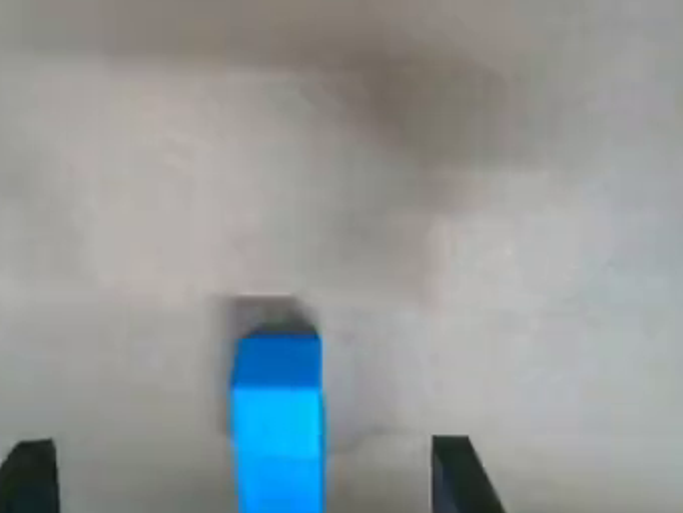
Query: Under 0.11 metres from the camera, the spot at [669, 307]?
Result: no
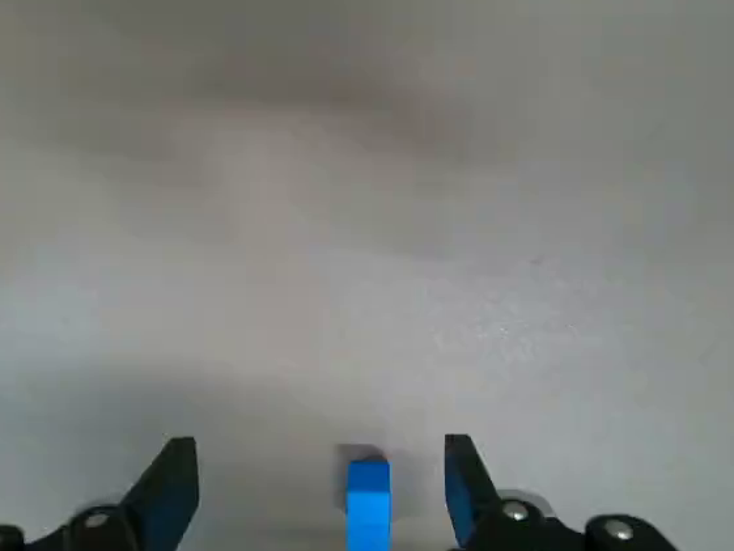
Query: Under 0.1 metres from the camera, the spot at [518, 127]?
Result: no
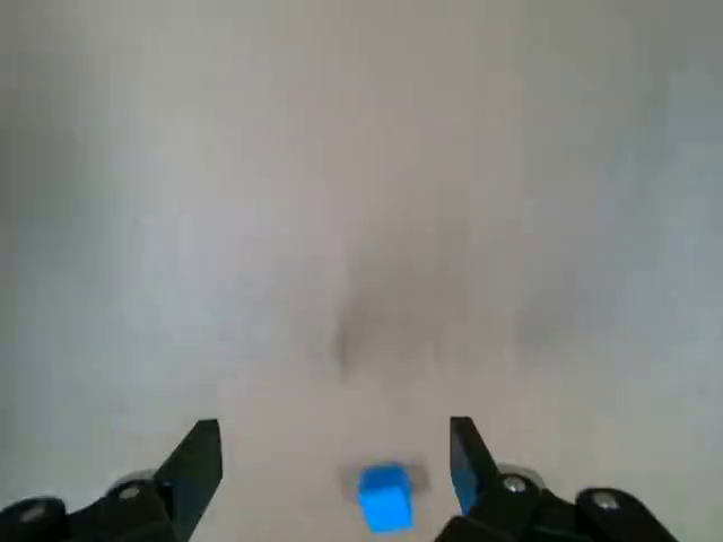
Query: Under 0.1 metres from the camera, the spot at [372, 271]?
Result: no
